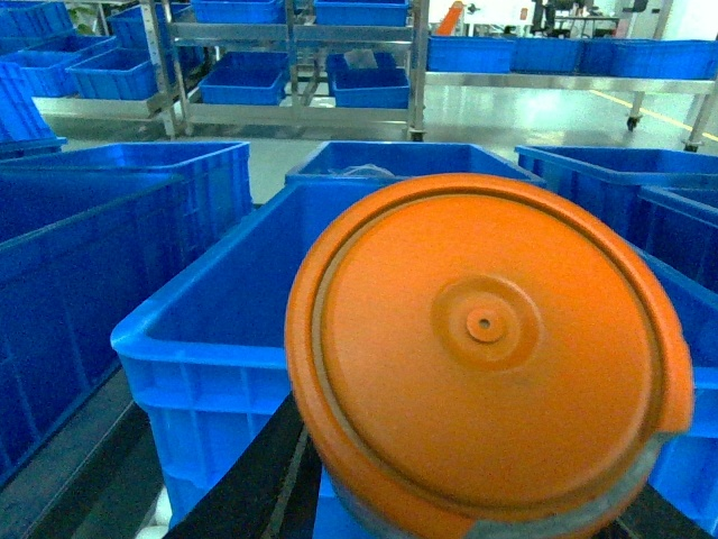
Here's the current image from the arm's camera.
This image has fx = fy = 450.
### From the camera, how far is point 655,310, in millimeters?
about 62 mm

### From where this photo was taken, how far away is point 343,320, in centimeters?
about 6.2 cm

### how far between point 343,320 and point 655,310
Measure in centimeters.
about 4.3 cm

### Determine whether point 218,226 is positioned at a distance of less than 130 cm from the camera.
yes

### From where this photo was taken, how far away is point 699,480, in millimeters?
about 212 mm

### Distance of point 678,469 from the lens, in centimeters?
about 20.8 cm

